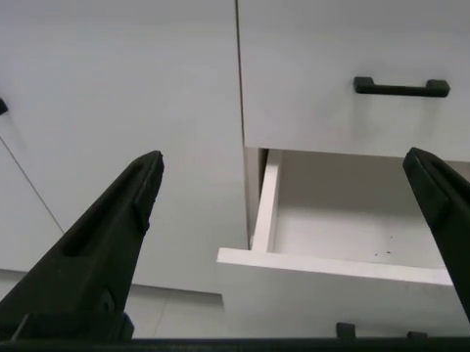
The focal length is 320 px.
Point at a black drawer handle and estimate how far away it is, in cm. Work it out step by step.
Location: (435, 89)
Opposite edges: (353, 85), (449, 89)
Span in pixels = √((449 − 353)² + (89 − 85)²) = 96 px
Actual span ≈ 10.1 cm
Distance from the camera = focal length × actual span / span in pixels = 320 × 10.1 / 96 = 33.7 cm
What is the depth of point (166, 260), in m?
0.636
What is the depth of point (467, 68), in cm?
34.3
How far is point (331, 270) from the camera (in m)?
0.310
